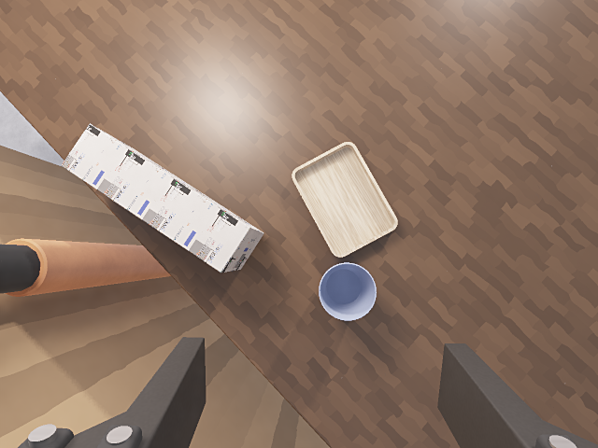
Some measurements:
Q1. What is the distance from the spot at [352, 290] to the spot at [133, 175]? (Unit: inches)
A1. 13.5 in

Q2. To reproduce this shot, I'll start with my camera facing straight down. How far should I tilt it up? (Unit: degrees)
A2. 6 deg

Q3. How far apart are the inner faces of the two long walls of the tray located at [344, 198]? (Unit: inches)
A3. 3.9 in

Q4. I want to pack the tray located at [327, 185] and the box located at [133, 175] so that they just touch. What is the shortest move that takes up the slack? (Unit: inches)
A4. 3.1 in

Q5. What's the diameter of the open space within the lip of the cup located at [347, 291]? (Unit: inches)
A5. 2.8 in

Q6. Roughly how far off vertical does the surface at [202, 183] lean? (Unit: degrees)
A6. 90 deg

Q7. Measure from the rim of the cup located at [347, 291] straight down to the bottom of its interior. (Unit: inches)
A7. 3.0 in

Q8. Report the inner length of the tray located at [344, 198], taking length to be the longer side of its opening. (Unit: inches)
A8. 5.6 in

